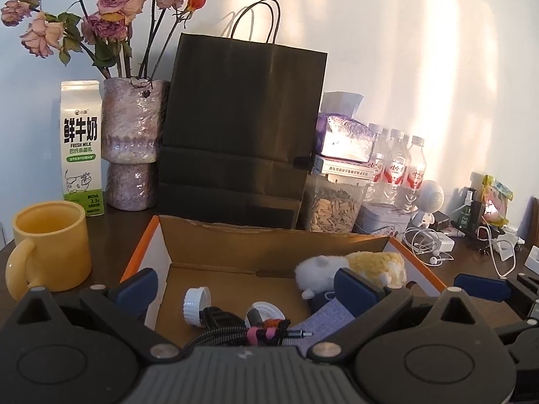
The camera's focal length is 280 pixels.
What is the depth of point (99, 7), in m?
0.27
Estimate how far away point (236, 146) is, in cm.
45.7
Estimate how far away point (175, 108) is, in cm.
43.1
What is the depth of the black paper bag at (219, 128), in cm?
47.0
